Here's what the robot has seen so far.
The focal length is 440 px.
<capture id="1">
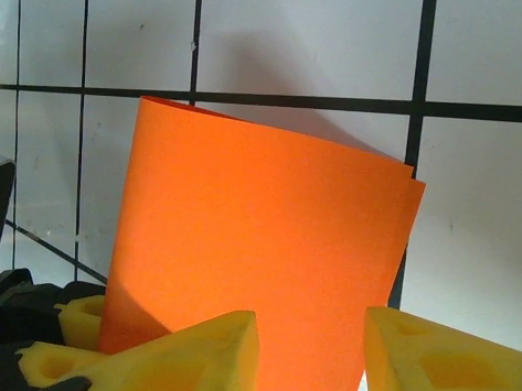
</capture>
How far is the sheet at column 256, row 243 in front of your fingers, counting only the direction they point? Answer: 3.8cm
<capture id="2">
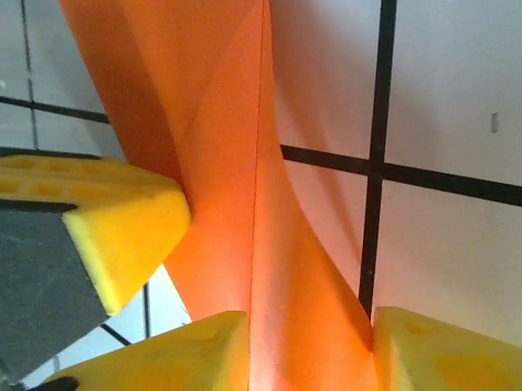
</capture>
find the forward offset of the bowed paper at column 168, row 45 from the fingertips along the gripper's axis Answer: 7.7cm
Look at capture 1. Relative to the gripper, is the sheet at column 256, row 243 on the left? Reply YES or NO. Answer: YES
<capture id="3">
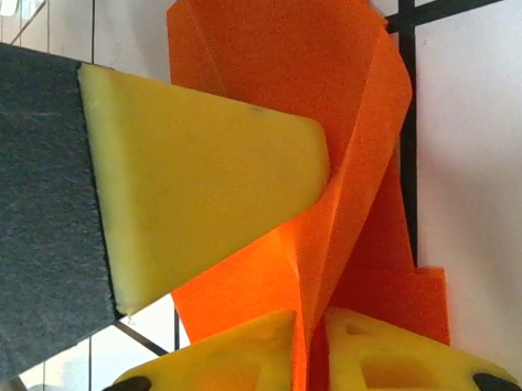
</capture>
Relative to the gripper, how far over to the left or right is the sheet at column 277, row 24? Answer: left by 0.8cm
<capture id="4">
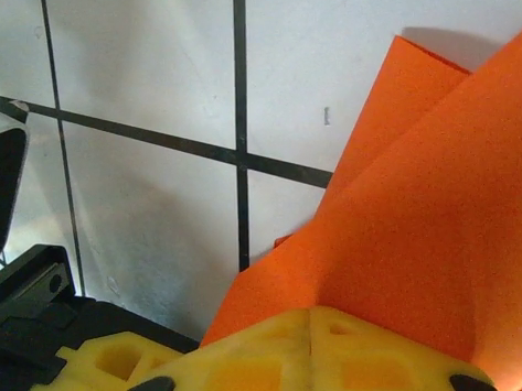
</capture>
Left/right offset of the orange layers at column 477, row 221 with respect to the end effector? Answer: right by 2.5cm
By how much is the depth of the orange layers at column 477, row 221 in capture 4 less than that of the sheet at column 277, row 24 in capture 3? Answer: 4.7cm
